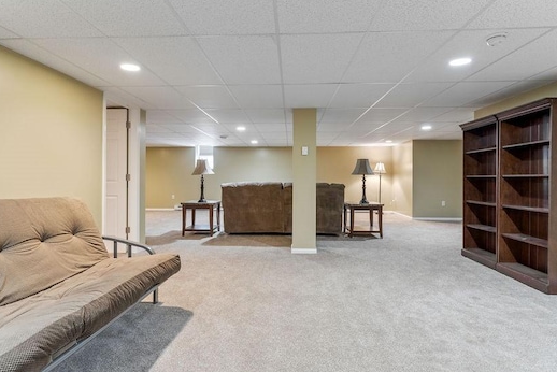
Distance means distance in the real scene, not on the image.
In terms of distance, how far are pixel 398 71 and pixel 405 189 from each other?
20.0 feet

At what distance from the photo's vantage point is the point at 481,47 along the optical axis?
2.32 metres

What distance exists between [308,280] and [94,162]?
275 cm

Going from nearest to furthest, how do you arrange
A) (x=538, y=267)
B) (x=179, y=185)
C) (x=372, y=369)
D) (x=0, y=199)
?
(x=372, y=369) → (x=0, y=199) → (x=538, y=267) → (x=179, y=185)

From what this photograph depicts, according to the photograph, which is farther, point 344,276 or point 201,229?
point 201,229

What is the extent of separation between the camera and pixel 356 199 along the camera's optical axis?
952 centimetres

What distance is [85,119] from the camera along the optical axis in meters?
3.15

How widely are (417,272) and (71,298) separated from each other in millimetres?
3359

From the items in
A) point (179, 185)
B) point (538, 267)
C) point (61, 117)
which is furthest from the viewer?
point (179, 185)

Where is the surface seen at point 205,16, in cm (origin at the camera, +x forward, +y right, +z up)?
(186, -48, 111)

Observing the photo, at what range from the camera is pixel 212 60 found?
8.35 feet

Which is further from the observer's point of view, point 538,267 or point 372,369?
point 538,267

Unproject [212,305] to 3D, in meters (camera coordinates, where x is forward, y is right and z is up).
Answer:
(2.45, -0.56, -1.01)

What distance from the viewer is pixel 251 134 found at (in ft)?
23.0

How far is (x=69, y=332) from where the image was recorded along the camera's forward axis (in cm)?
125

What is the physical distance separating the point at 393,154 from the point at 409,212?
210 cm

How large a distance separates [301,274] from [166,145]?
741cm

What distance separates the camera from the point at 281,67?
2.71m

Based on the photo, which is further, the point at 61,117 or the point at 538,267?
the point at 538,267

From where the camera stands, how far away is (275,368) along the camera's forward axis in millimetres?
1664

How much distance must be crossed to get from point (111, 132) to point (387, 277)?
4.24 meters

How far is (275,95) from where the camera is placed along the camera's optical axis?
142 inches

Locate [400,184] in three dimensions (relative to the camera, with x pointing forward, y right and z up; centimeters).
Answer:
(867, 361, 6)
